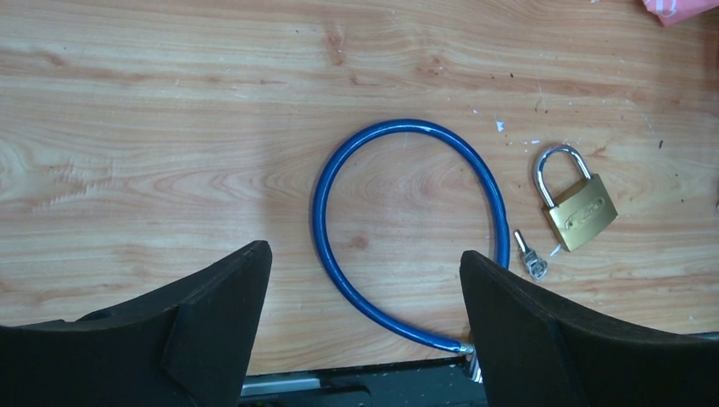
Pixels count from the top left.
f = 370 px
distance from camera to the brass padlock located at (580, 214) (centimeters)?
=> 35.5 cm, roughly.
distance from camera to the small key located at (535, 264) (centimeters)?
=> 36.0 cm, roughly.
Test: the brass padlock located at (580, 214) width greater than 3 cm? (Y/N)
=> Y.
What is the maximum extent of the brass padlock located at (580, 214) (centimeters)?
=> It comes to about 9.8 cm.
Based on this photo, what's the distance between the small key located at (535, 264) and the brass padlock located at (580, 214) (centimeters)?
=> About 6.6 cm.
